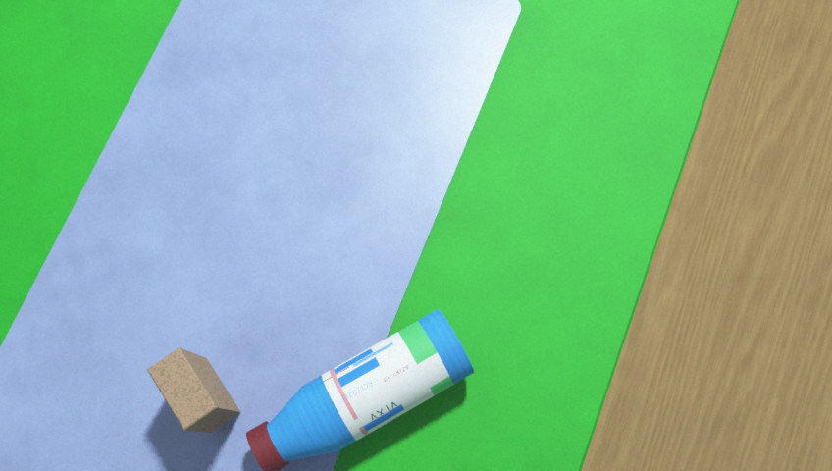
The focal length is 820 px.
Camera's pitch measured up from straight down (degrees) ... 15°
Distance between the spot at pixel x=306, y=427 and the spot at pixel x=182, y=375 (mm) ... 79 millimetres
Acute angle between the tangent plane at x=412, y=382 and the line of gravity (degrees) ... 61°
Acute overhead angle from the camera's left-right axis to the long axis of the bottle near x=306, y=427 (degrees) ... 29°
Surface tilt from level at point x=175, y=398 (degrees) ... 0°
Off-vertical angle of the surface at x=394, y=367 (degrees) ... 85°
